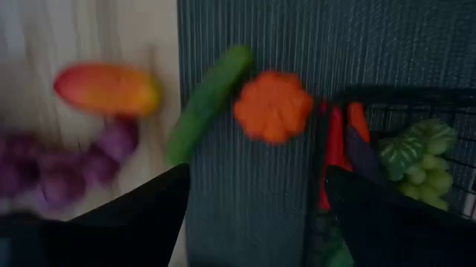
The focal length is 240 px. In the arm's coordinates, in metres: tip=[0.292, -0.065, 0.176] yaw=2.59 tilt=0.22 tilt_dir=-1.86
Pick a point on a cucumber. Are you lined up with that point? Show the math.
Cucumber: pixel (208, 100)
Going straight down, the gripper lands at: (257, 136)
Offset right in the image ≈ -0.053 m
Offset up in the image ≈ 0.036 m
Image right, in the arm's axes = (cos(yaw), sin(yaw)) = (cos(2.59), sin(2.59)) = (-0.852, 0.524)
Image up, in the arm's axes = (-sin(yaw), cos(yaw)) = (-0.524, -0.852)
Move = offset right · image right + offset up · image up = -0.053 · (-0.852, 0.524) + 0.036 · (-0.524, -0.852) = (0.026, -0.058) m
Target = tip + move = (0.292, -0.065) + (0.026, -0.058) = (0.318, -0.123) m
Length of the move = √(0.026² + (-0.058)²) = 0.064 m
Lined up (within 0.02 m)? 0.064 ≥ 0.02, so no
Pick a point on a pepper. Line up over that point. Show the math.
Pepper: pixel (274, 106)
Going straight down, the gripper lands at: (257, 136)
Offset right in the image ≈ 0.015 m
Offset up in the image ≈ 0.031 m
Image right, in the arm's axes = (cos(yaw), sin(yaw)) = (cos(2.59), sin(2.59)) = (-0.852, 0.524)
Image up, in the arm's axes = (-sin(yaw), cos(yaw)) = (-0.524, -0.852)
Move = offset right · image right + offset up · image up = 0.015 · (-0.852, 0.524) + 0.031 · (-0.524, -0.852) = (-0.029, -0.019) m
Target = tip + move = (0.292, -0.065) + (-0.029, -0.019) = (0.263, -0.084) m
Length of the move = √((-0.029)² + (-0.019)²) = 0.035 m
Lined up before moving (within 0.02 m)? 0.035 ≥ 0.02, so no
